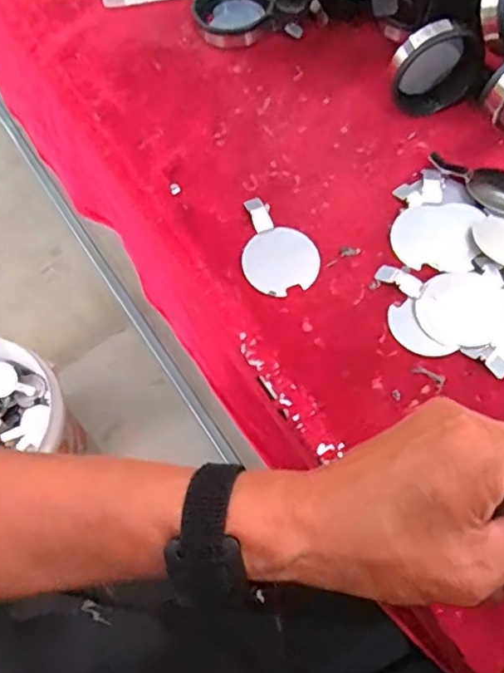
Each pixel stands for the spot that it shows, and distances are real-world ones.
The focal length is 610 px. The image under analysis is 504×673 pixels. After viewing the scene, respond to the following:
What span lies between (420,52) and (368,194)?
0.104m

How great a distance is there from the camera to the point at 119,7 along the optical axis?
557 mm

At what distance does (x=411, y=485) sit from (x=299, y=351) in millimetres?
172

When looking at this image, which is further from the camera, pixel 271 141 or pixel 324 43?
pixel 324 43

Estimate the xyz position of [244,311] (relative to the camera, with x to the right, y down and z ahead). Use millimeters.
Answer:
(-5, -17, 424)

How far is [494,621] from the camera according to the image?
0.335 meters

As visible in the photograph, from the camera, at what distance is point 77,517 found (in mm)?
278

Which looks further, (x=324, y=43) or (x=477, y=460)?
(x=324, y=43)

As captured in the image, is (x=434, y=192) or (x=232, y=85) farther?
(x=232, y=85)

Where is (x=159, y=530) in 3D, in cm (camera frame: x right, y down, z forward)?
(-4.2, 8.7, 27.0)

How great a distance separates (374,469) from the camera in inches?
10.52

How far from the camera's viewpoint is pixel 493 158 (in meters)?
0.485

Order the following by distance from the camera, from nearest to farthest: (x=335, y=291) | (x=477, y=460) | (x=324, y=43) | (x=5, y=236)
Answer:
(x=477, y=460) → (x=335, y=291) → (x=324, y=43) → (x=5, y=236)

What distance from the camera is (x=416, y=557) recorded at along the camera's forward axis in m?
0.247

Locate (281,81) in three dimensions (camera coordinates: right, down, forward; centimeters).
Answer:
(2.5, -21.2, 51.7)

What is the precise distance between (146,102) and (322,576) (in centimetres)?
40.3

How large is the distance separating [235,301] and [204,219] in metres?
0.071

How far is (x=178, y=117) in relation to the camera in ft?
1.640

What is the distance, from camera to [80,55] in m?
0.517

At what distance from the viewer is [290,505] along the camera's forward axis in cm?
27.3

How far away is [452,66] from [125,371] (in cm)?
83.0

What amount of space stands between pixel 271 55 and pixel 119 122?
0.147 meters

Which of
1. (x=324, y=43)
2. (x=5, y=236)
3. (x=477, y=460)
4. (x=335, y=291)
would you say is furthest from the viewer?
(x=5, y=236)
